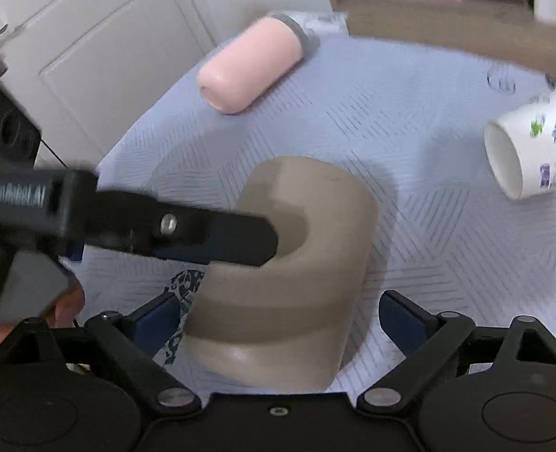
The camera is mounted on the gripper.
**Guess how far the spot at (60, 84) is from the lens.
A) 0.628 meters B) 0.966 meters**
B

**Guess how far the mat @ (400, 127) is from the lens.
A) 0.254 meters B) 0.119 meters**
A

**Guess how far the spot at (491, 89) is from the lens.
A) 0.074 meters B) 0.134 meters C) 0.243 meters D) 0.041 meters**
C

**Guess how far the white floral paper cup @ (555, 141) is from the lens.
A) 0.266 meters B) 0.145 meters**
B

